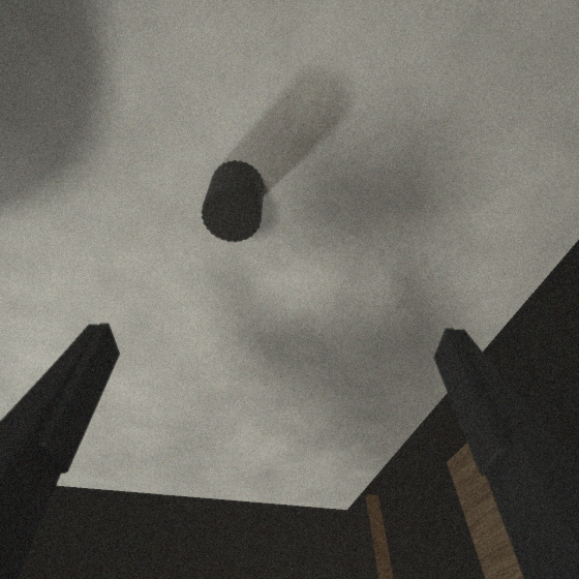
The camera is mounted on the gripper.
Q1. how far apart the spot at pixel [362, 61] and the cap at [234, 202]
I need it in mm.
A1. About 66 millimetres

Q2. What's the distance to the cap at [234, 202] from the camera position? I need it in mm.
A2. About 139 millimetres

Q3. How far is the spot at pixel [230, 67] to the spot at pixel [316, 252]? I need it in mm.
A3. About 86 millimetres

